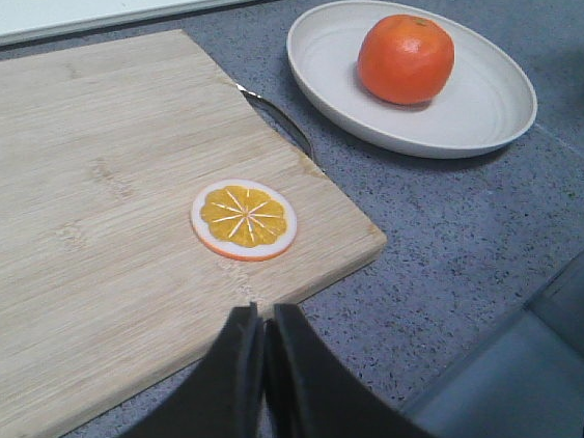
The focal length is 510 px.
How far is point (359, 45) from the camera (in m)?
0.45
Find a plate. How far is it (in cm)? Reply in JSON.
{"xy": [485, 106], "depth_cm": 42.3}
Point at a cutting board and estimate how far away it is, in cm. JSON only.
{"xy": [78, 288], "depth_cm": 23.8}
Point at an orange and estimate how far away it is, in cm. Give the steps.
Location: (407, 51)
Endpoints: (362, 45), (449, 73)
Span in the image = √((449 − 362)² + (73 − 45)²) = 91 px
Actual span ≈ 6.8 cm
Distance = focal length × actual span / span in the image = 510 × 6.8 / 91 = 38.1 cm
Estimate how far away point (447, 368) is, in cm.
26.4
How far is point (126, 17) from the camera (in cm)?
41.3
